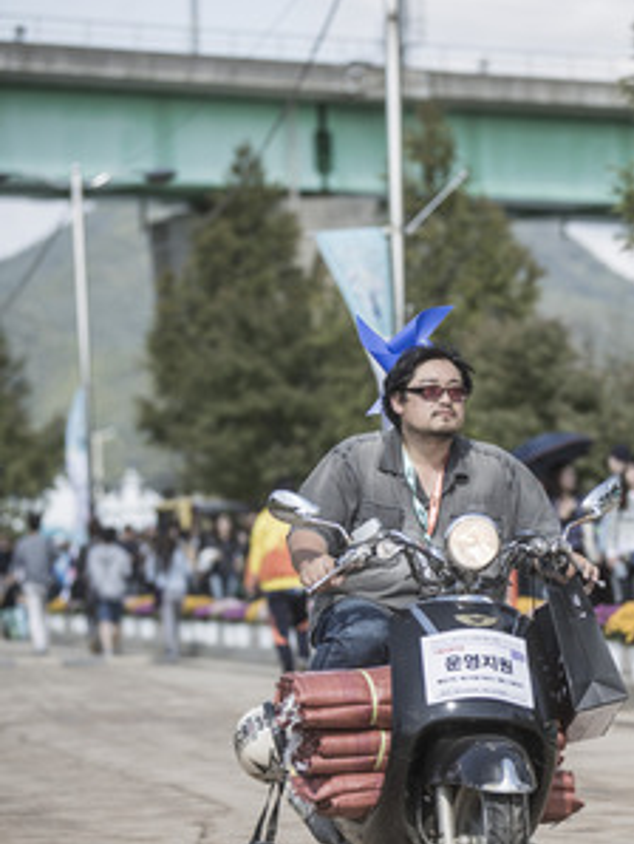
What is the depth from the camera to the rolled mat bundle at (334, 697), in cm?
747.7
